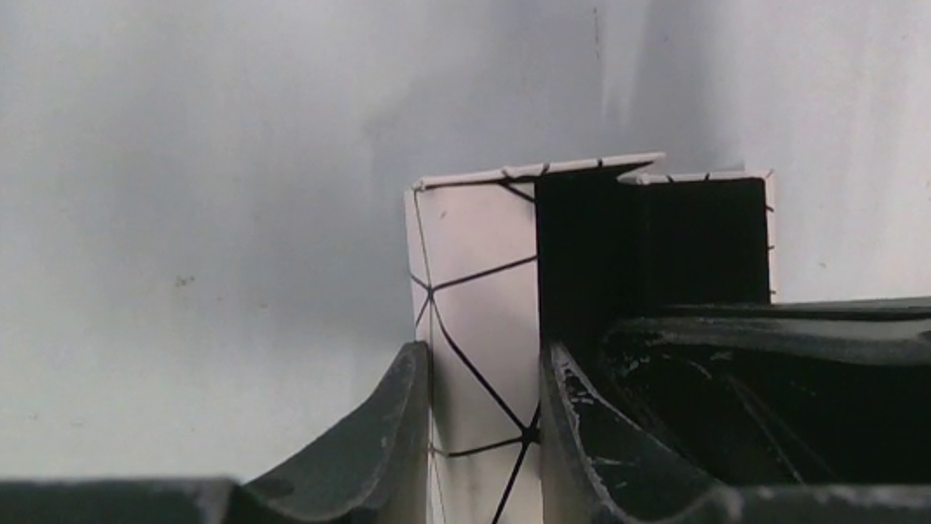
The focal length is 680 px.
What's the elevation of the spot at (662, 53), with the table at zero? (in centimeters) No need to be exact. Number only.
0
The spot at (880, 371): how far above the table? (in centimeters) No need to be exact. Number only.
8
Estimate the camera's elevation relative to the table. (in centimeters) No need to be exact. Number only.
15
